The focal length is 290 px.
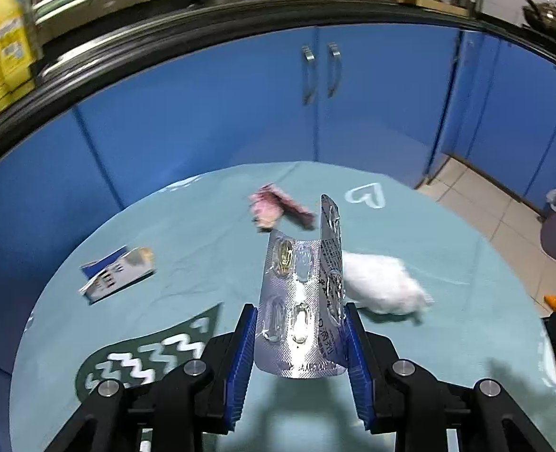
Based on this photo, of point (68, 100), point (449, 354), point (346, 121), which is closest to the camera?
point (449, 354)

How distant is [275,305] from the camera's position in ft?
0.413

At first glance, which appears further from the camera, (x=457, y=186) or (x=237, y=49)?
(x=457, y=186)

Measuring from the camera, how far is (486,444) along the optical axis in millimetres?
39

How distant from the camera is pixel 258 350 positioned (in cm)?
11.7

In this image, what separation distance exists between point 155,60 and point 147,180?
16.0cm

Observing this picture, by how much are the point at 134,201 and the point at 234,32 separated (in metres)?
0.263

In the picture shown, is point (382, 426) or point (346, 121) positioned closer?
point (382, 426)

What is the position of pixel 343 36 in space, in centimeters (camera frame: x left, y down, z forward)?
(-11.0, -34.7, 44.3)

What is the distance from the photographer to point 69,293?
0.862ft

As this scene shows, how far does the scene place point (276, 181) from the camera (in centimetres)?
35.5

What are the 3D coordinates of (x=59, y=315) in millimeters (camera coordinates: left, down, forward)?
(242, 91, 243)

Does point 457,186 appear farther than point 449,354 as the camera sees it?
Yes

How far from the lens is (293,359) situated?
0.110 m

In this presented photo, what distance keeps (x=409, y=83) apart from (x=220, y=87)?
0.572 m

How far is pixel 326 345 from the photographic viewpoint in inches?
4.23

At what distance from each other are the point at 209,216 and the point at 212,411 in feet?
0.893

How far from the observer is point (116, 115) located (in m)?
0.290

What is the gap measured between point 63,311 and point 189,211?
0.190 m

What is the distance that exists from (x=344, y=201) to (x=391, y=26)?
48.6cm

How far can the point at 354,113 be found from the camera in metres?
0.598

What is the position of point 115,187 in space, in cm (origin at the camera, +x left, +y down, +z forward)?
(21.3, -5.2, 33.9)

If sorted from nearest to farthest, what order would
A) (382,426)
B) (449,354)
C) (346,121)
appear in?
1. (382,426)
2. (449,354)
3. (346,121)
